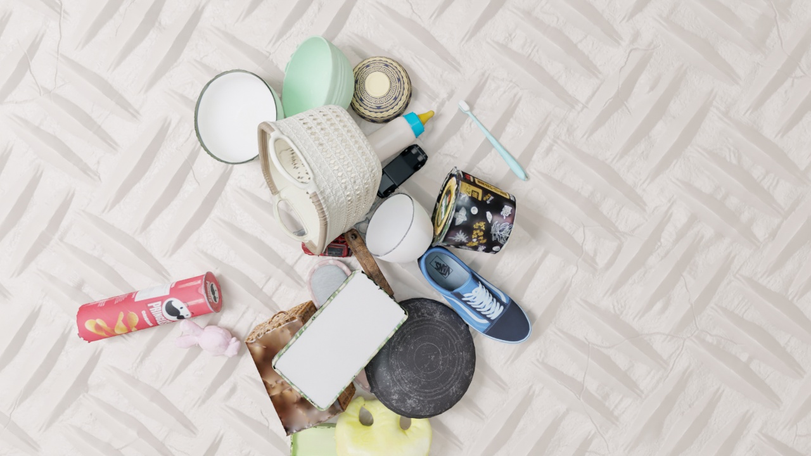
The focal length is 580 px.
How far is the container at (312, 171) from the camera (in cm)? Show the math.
Edges: (283, 118), (322, 252)
Actual size: about 21.6 cm
Size in the image = sqrt((322 - 283)^2 + (252 - 118)^2) = 140 px
Distance from the camera = focal length * actual size / size in the image = 580 * 21.6 / 140 = 89.5 cm
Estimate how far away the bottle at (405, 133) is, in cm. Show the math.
Edges: (374, 150), (434, 112)
Actual size: about 12.1 cm
Size in the image = sqrt((434 - 374)^2 + (150 - 112)^2) = 71 px
Distance from the camera = focal length * actual size / size in the image = 580 * 12.1 / 71 = 98.8 cm
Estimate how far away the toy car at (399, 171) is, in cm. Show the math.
Edges: (377, 195), (425, 153)
Actual size: about 11.0 cm
Size in the image = sqrt((425 - 377)^2 + (195 - 153)^2) = 64 px
Distance from the camera = focal length * actual size / size in the image = 580 * 11.0 / 64 = 99.7 cm
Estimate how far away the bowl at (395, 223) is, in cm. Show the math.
Edges: (399, 193), (399, 263)
Actual size: about 11.6 cm
Size in the image = 263 - 193 = 70 px
Distance from the camera = focal length * actual size / size in the image = 580 * 11.6 / 70 = 96.1 cm
